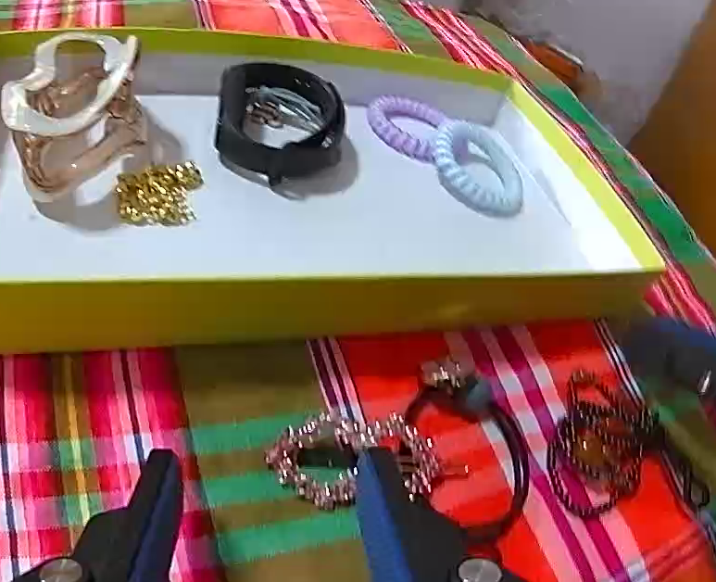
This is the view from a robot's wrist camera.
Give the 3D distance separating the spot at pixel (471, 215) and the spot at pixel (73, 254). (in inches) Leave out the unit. 6.6
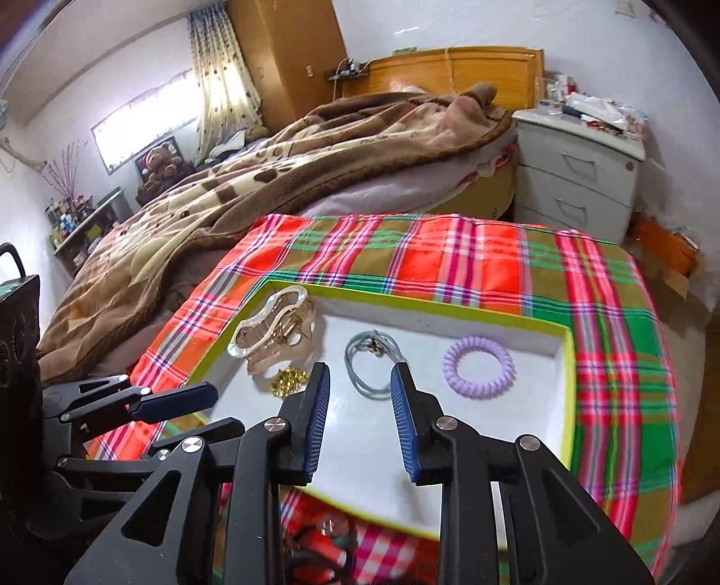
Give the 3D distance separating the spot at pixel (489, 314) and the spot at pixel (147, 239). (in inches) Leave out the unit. 37.1
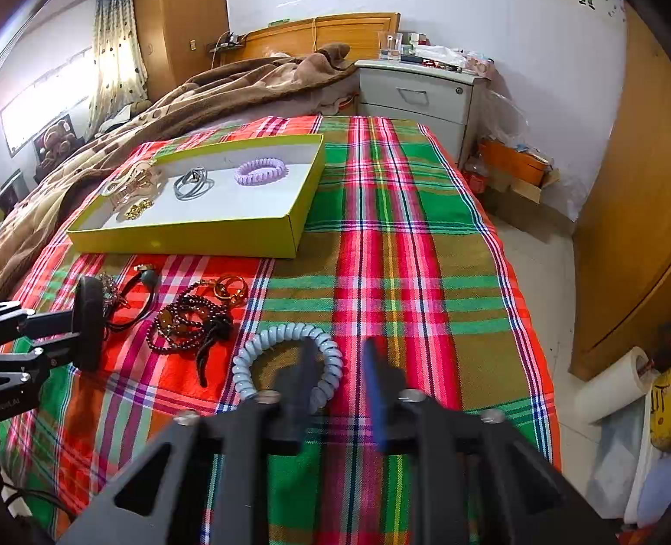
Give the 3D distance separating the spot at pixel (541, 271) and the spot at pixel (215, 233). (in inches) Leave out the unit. 42.6
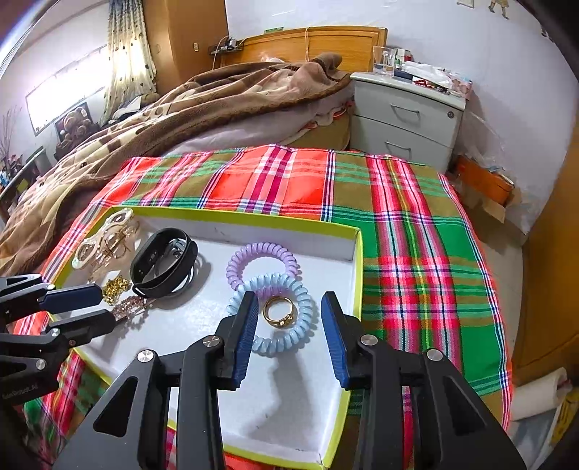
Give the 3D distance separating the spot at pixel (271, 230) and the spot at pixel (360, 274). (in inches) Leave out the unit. 3.0
